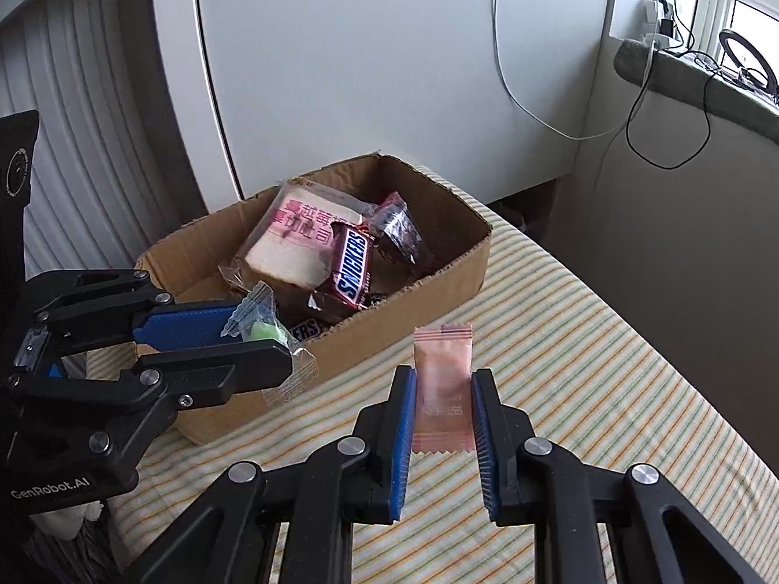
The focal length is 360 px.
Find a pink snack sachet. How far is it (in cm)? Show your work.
Location: (443, 380)
Edges: (440, 326), (443, 452)
Size in pixels = sqrt((443 - 440)^2 + (452 - 326)^2) = 126 px
Physical size ≈ 4.5 cm
Depth = focal length * physical size / size in pixels = 360 * 4.5 / 126 = 12.9 cm
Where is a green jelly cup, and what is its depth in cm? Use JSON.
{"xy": [264, 331], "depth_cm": 11.1}
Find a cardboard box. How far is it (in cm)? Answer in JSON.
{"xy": [379, 334], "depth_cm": 22.5}
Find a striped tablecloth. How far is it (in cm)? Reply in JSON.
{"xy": [582, 386], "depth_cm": 23.3}
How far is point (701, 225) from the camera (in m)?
0.474
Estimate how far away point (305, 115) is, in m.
0.320
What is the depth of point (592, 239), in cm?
69.7
